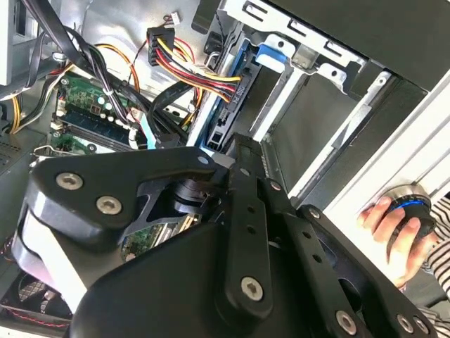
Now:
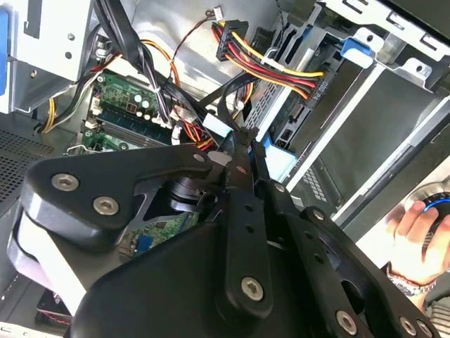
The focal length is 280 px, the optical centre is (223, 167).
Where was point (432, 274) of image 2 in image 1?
[400, 276]
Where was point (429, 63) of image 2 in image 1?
[341, 68]
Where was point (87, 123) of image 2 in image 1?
[52, 124]
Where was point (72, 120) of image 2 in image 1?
[40, 120]
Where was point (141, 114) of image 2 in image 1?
[105, 116]
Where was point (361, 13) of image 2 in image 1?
[261, 20]
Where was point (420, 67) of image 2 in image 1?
[335, 72]
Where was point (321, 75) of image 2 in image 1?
[239, 80]
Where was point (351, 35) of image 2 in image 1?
[263, 41]
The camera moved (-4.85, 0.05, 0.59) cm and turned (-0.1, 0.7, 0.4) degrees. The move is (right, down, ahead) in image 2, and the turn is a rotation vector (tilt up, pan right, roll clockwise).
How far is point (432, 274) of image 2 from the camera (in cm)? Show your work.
In image 1: (400, 276)
Lens distortion: small
Corrected for the turn = (400, 276) rotated by (0.1, -0.7, -0.4) degrees = (396, 273)
Shift in x = 396 - 432 = -36 px
Pixels from centre = 396 - 223 = 173 px
Depth = (focal length * move right - pixels from centre * move ahead) / shift = (280 * (-4.85) - 173 * 0.59) / (-36) = (-1358 - 102.07) / (-36) = -1460.07 / (-36) = 40.6 cm
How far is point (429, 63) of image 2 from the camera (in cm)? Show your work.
In image 1: (341, 68)
Lens distortion: small
Corrected for the turn = (341, 68) rotated by (0.1, -0.7, -0.4) degrees = (336, 67)
Shift in x = 336 - 429 = -93 px
Pixels from centre = 336 - 223 = 113 px
Depth = (focal length * move right - pixels from centre * move ahead) / shift = (280 * (-4.85) - 113 * 0.59) / (-93) = (-1358 - 66.67) / (-93) = -1424.67 / (-93) = 15.3 cm
